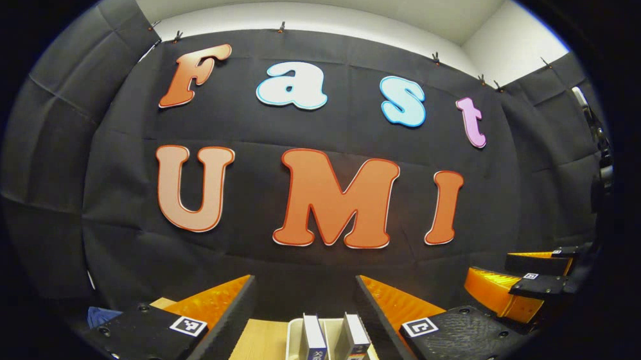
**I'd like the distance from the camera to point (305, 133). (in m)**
0.61 m

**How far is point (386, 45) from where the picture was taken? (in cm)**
69 cm

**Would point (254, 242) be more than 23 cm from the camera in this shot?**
yep

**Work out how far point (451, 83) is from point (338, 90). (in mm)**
597 mm

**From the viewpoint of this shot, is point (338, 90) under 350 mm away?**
nope

